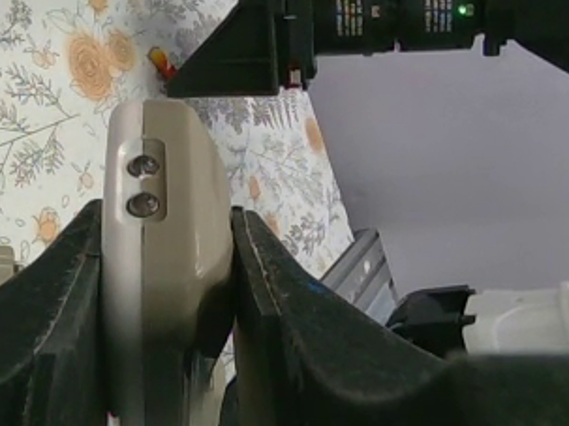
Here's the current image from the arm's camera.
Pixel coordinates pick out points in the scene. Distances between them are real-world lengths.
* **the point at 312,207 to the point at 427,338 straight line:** 228 mm
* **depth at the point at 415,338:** 547 mm
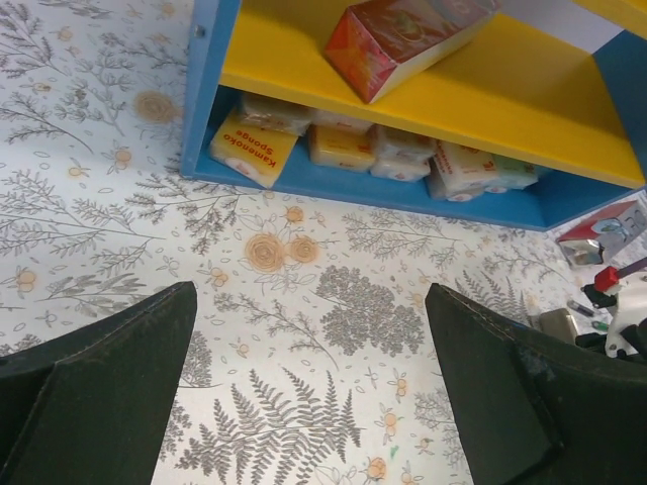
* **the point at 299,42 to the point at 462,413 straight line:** 279 mm
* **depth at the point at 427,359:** 414 mm
